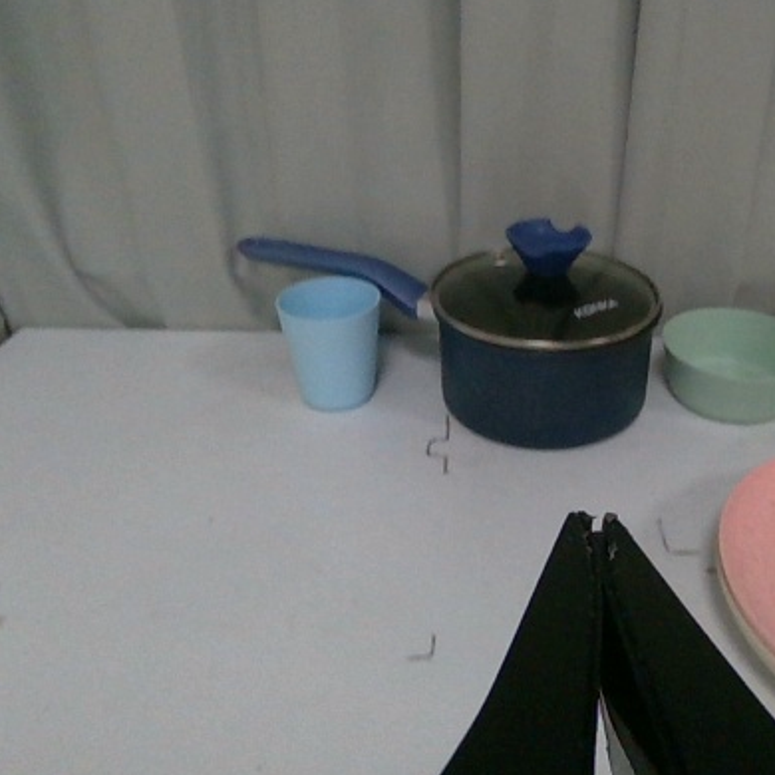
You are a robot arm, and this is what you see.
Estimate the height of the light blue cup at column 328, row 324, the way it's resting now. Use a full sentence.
The light blue cup at column 328, row 324 rises 0.08m from the work surface.
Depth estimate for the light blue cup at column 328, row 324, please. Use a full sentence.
As far as I can tell, the light blue cup at column 328, row 324 is 0.57m from the camera.
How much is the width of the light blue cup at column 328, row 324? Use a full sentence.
The breadth of the light blue cup at column 328, row 324 is about 0.06m.
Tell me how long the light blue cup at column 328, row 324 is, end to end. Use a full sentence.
Taking its longest dimension, the light blue cup at column 328, row 324 measures about 0.11m.
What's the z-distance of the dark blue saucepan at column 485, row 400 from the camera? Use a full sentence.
In camera coordinates, the dark blue saucepan at column 485, row 400 has a depth of 0.56m.
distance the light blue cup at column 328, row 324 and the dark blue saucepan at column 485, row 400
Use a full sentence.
Taking depth into account, the light blue cup at column 328, row 324 and the dark blue saucepan at column 485, row 400 are 0.12m apart.
